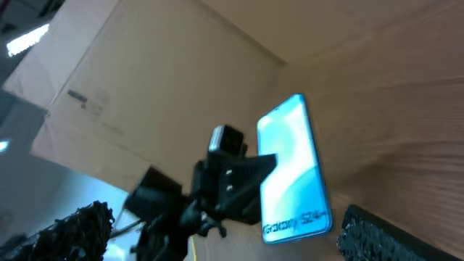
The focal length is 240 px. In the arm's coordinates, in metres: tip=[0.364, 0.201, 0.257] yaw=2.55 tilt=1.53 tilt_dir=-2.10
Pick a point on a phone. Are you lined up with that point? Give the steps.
Phone: pixel (295, 206)
Going straight down, the gripper lands: below the image
Offset right in the image ≈ -0.041 m
Offset up in the image ≈ 0.088 m
Image right, in the arm's axes = (cos(yaw), sin(yaw)) = (cos(2.55), sin(2.55)) = (-0.830, 0.558)
Image up, in the arm's axes = (-sin(yaw), cos(yaw)) = (-0.558, -0.830)
Move = offset right × image right + offset up × image up = -0.041 × (-0.830, 0.558) + 0.088 × (-0.558, -0.830) = (-0.015, -0.096) m
New position = tip + move = (0.364, 0.201) + (-0.015, -0.096) = (0.349, 0.105) m
Length of the move = √((-0.015)² + (-0.096)²) = 0.097 m
Lined up (within 0.02 m)? 0.097 ≥ 0.02, so no
